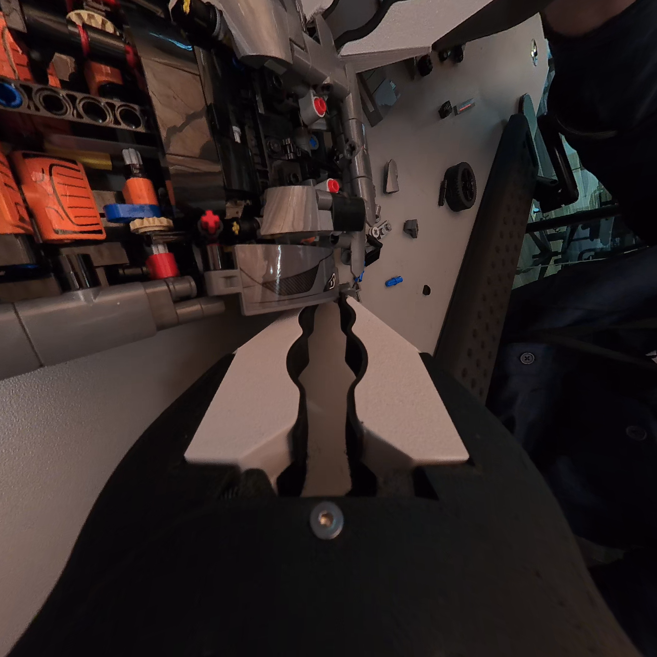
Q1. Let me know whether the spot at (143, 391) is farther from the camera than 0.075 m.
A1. Yes.

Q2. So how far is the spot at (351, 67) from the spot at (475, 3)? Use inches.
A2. 2.4 in.

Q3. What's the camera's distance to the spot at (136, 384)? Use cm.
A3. 11.2 cm.

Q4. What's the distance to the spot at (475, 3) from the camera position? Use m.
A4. 0.120 m.

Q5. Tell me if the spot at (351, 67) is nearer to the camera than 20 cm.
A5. Yes.

